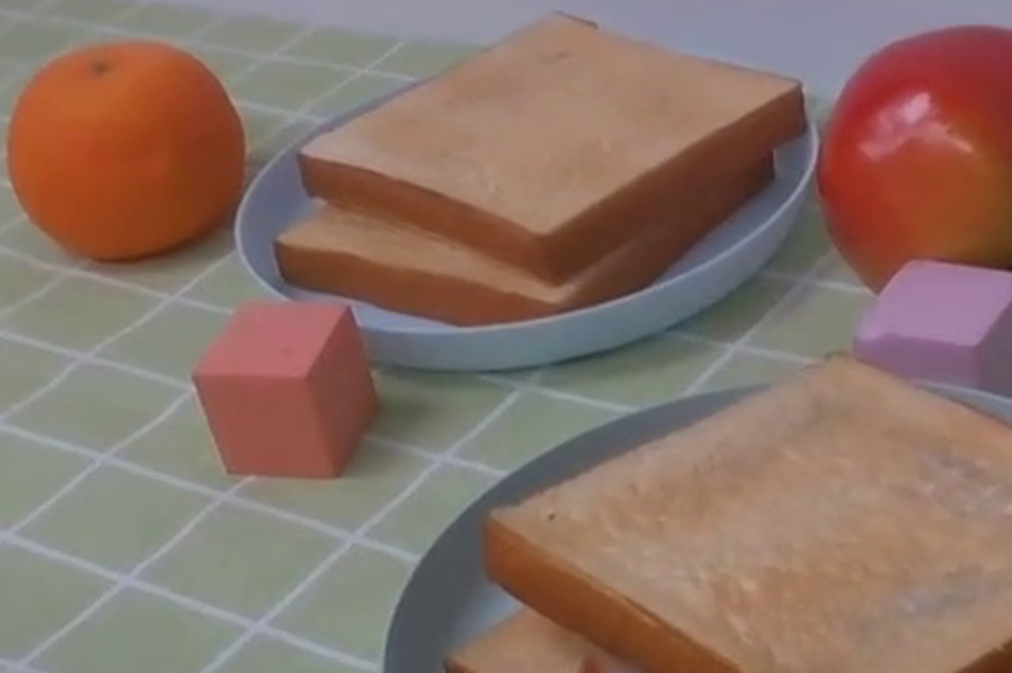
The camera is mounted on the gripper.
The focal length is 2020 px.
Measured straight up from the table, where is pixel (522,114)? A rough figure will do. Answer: 4 cm
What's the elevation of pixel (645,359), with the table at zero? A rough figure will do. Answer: 0 cm
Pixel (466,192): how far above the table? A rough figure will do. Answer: 4 cm
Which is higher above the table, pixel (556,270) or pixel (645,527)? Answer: pixel (645,527)
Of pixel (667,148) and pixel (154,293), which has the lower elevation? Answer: pixel (154,293)
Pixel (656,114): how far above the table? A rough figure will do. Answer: 4 cm
